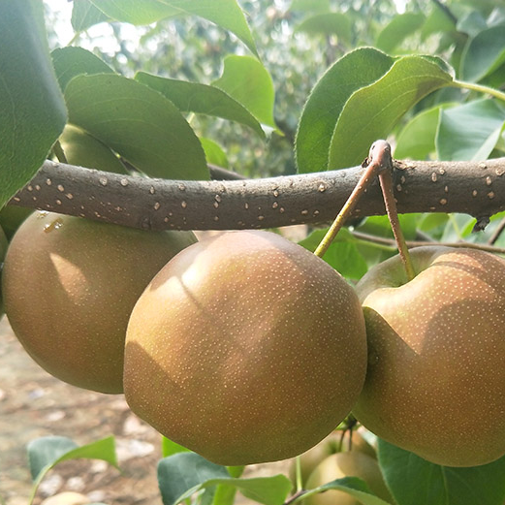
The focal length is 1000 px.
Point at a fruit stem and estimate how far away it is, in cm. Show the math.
Position in the image: (354, 197)
Endpoints: (318, 257), (386, 142)
Size in the image = √((386 − 318)² + (257 − 142)²) = 134 px
Physical size ≈ 4.6 cm
Distance = focal length × physical size ÷ size in the image = 1000 × 4.6 ÷ 134 = 34.3 cm
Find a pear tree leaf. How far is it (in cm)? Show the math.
Position in the image: (136, 125)
Endpoints: (70, 80), (207, 172)
Size in the image = √((207 − 70)² + (172 − 80)²) = 165 px
Physical size ≈ 6.6 cm
Distance = focal length × physical size ÷ size in the image = 1000 × 6.6 ÷ 165 = 40.0 cm
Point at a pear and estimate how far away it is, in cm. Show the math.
Position in the image: (246, 349)
Endpoints: (124, 376), (362, 324)
Size in the image = √((362 − 124)² + (376 − 324)²) = 244 px
Physical size ≈ 8.2 cm
Distance = focal length × physical size ÷ size in the image = 1000 × 8.2 ÷ 244 = 33.6 cm
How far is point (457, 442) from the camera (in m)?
0.36
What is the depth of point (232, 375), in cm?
33.0
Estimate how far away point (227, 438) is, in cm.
33.8
